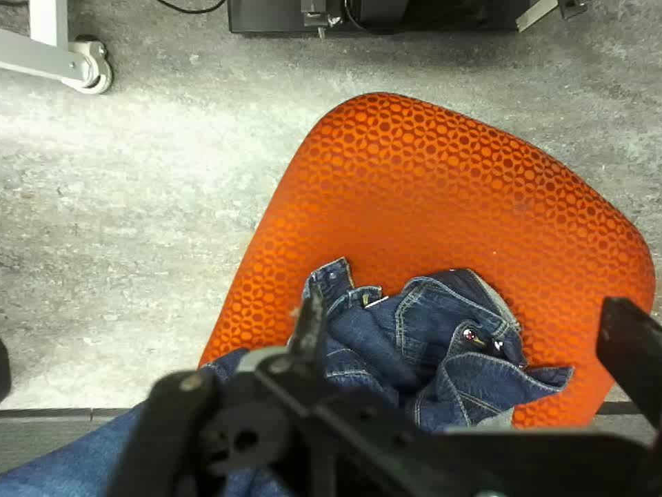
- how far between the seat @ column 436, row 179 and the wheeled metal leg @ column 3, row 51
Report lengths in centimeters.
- 73.7 centimeters.
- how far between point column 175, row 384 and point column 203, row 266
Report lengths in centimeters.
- 119.1 centimeters.
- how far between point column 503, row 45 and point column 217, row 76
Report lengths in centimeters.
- 65.3 centimeters.
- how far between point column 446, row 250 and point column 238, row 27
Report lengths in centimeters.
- 74.2 centimeters.
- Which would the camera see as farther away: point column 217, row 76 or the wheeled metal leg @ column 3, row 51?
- Point column 217, row 76.
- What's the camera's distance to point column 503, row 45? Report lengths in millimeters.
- 1127 millimeters.
